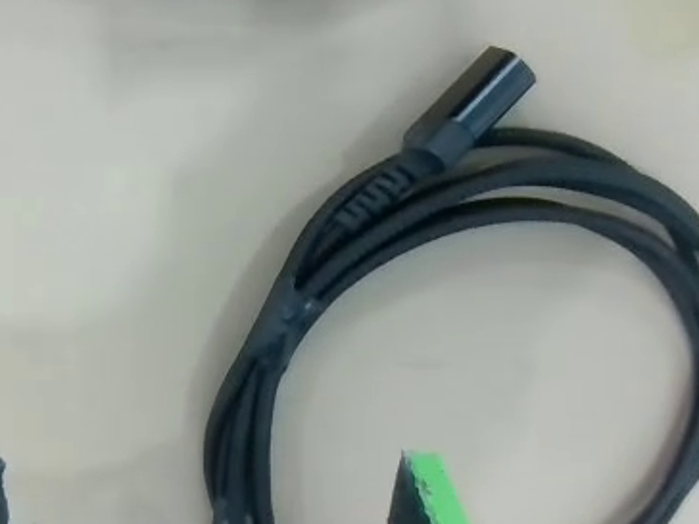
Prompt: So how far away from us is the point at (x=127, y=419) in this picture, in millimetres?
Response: 174 millimetres

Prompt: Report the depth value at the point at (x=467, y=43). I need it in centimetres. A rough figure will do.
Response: 17 centimetres

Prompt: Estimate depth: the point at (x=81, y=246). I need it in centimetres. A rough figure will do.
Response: 16 centimetres

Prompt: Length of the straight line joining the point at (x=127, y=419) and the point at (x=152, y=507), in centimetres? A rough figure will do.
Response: 3 centimetres

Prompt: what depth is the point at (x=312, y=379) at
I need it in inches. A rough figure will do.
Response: 7 inches

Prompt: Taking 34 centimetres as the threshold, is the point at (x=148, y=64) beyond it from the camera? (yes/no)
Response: no

